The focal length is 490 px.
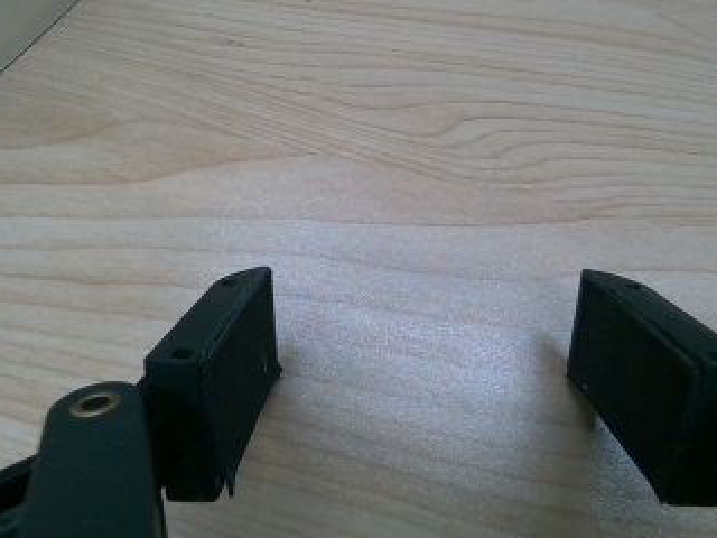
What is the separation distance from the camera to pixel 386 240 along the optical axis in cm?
12.2

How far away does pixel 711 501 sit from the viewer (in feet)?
0.209

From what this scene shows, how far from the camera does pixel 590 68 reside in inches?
5.99

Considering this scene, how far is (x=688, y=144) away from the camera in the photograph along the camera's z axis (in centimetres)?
13.5

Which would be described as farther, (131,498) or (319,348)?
(319,348)

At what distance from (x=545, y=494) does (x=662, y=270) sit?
0.062m

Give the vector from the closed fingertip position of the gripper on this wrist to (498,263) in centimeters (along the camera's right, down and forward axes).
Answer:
(2.0, -0.8, 0.5)

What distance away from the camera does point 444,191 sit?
129 mm

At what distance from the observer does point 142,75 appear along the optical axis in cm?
15.7

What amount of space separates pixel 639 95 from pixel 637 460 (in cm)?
12.0

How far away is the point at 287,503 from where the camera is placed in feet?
0.304

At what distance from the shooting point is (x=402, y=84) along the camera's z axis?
15.1 cm

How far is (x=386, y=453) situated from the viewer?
3.80 inches

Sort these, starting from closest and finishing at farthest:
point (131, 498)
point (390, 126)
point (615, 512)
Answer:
point (131, 498)
point (615, 512)
point (390, 126)

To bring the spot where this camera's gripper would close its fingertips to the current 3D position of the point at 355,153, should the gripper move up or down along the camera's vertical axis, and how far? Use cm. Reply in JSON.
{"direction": "up", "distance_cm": 3.9}

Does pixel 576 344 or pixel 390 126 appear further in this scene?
pixel 390 126

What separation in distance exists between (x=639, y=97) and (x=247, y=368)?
141 millimetres

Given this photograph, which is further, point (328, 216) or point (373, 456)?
point (328, 216)

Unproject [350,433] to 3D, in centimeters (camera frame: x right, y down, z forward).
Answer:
(-0.1, 3.3, 9.9)

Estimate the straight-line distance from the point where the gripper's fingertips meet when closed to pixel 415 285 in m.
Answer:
0.004

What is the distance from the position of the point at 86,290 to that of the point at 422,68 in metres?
0.115

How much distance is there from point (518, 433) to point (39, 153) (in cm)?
14.6

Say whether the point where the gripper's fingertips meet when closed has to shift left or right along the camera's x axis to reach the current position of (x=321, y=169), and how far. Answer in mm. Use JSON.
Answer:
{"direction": "left", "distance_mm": 24}

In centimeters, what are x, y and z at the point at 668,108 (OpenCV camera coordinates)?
(9.4, -4.9, 14.2)

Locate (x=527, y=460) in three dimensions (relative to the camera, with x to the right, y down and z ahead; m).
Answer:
(0.033, 0.038, 0.094)

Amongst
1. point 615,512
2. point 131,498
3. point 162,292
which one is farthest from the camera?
point 162,292

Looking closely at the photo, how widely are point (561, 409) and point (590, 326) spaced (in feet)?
0.085
